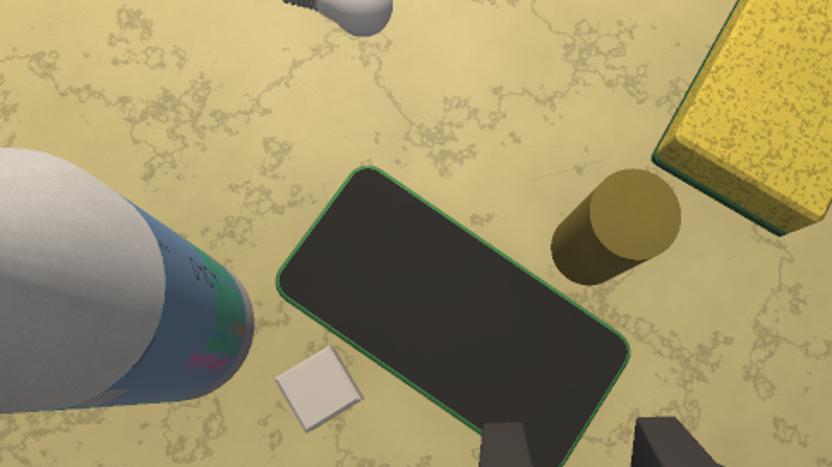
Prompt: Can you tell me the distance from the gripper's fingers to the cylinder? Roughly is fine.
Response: The cylinder is 13 cm away.

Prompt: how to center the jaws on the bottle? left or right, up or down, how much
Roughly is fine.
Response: Translate 10 cm to the left and 2 cm up.

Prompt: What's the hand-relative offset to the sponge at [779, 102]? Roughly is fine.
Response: 13 cm to the right, 5 cm up and 18 cm forward in the gripper frame.

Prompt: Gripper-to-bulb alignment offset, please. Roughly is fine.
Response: Move 7 cm to the left and 9 cm up.

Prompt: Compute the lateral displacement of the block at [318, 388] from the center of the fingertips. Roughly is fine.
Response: Estimate: 7 cm to the left.

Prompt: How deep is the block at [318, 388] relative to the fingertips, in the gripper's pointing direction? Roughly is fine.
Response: 11 cm ahead.

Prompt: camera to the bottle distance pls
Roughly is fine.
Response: Around 14 cm.

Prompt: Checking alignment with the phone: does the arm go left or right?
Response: I'm going with left.

